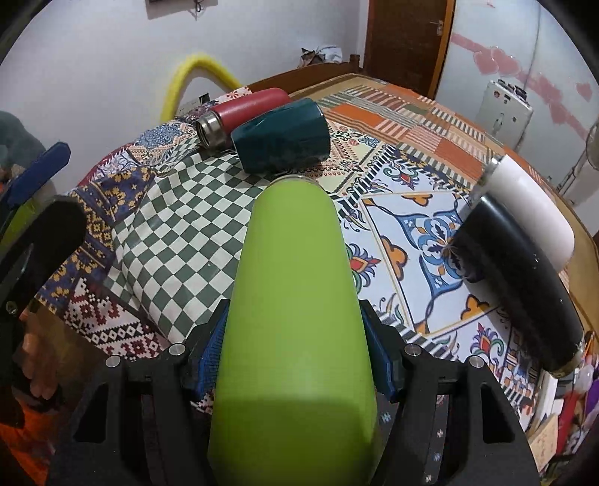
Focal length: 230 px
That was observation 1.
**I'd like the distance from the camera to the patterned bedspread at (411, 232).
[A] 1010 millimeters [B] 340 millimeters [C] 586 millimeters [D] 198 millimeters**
D

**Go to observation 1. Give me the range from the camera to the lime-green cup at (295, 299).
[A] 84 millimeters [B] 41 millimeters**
A

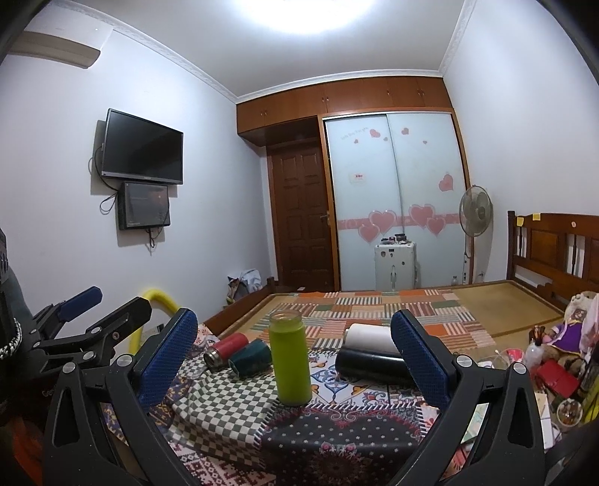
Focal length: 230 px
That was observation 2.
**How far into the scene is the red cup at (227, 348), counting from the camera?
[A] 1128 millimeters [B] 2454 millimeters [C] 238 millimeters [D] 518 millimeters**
D

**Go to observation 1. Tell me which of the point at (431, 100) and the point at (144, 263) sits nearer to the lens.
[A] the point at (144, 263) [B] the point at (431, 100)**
A

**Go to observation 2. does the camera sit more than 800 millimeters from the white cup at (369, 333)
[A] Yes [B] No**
B

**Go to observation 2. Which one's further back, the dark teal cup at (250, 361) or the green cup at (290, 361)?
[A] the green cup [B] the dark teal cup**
B

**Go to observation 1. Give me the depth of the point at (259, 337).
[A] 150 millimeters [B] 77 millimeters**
B

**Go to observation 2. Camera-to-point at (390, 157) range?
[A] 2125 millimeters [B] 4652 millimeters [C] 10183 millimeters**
A

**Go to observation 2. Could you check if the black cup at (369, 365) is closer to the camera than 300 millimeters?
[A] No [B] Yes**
A

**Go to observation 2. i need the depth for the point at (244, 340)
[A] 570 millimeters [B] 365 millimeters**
A

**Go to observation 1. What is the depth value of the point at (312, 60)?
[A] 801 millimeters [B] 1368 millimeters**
B

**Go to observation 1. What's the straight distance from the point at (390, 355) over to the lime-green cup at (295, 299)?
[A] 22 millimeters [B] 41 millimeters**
B

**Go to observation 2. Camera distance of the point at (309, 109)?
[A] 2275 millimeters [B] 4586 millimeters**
A

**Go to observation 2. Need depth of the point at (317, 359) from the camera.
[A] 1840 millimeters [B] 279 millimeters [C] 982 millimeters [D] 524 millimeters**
D

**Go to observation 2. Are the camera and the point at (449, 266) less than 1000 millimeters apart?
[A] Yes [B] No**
B

